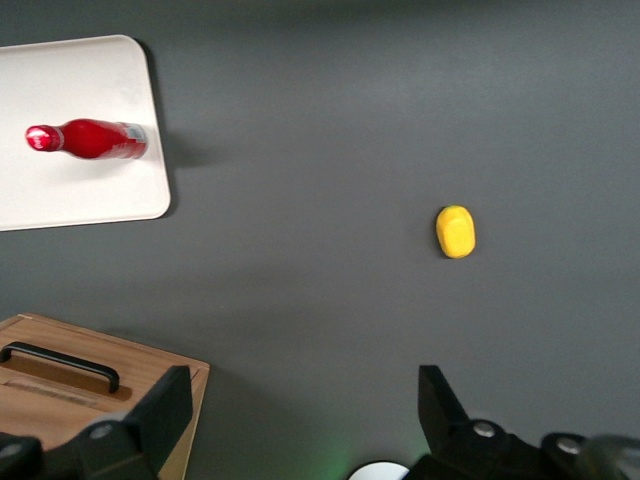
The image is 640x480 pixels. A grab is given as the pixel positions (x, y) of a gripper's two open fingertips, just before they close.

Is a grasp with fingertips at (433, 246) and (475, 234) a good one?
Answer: Yes

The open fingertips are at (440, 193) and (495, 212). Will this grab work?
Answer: No

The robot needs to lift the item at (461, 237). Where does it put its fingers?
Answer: [[429, 233], [475, 226]]

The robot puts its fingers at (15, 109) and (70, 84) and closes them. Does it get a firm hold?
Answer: No

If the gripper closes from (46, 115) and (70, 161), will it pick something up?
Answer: Yes

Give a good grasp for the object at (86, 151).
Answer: [[63, 117], [69, 160]]

